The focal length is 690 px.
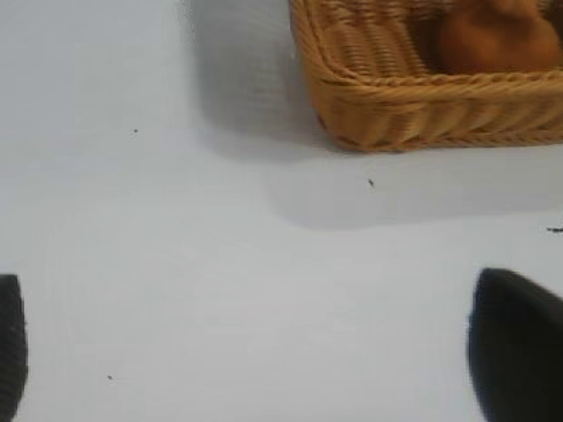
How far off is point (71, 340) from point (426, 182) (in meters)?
0.247

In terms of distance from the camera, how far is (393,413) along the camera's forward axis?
0.378m

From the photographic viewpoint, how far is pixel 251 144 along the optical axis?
1.575ft

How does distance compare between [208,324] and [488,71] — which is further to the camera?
[488,71]

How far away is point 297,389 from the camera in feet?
1.247

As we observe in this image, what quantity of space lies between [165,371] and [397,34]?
0.322 m

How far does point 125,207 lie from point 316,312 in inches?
5.41

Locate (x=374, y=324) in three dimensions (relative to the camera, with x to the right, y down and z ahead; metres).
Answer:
(0.053, 0.065, 0.407)

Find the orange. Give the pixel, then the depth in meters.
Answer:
(500, 30), 0.478 meters

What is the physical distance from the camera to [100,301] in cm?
39.8

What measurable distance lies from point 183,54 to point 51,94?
0.105m

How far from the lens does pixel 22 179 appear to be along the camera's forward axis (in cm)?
44.3

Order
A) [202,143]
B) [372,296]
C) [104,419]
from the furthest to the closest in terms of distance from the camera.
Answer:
[202,143] > [372,296] > [104,419]

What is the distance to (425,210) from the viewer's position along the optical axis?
1.501ft

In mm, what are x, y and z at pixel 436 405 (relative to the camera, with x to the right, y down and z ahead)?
(83, 104, 383)

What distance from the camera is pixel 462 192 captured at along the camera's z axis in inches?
18.43

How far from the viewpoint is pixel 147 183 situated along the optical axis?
0.452 m

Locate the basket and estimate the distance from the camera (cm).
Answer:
(450, 113), 43.2 cm

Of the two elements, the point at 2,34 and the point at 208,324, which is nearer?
the point at 208,324
